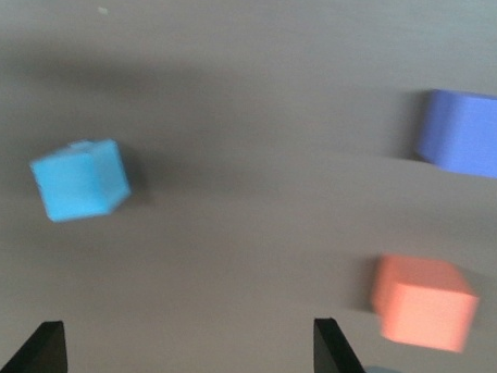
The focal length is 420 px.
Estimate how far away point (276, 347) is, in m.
0.482
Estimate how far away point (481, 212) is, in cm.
39.8
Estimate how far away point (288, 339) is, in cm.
47.6
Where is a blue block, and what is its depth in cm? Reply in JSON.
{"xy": [82, 181], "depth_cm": 37.8}
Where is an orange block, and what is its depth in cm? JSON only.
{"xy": [422, 301], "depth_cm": 37.4}
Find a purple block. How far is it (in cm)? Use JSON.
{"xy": [482, 135], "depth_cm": 32.1}
